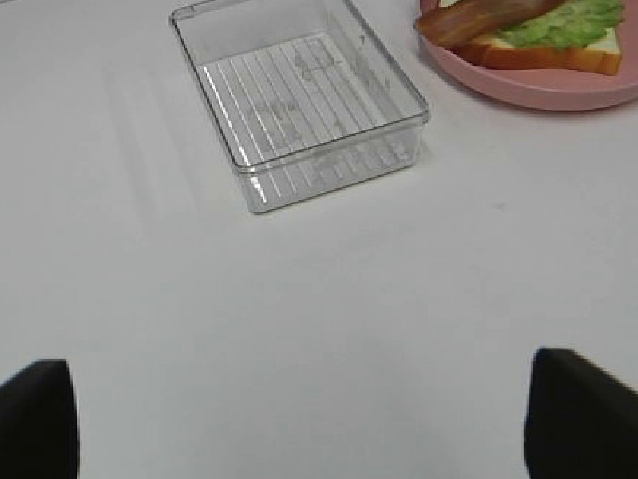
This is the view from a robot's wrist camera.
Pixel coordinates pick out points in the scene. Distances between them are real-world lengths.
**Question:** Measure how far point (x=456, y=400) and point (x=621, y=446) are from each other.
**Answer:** 29.9 centimetres

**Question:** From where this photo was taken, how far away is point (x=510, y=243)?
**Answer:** 45.0 centimetres

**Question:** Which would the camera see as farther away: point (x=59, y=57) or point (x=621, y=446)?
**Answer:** Point (x=59, y=57)

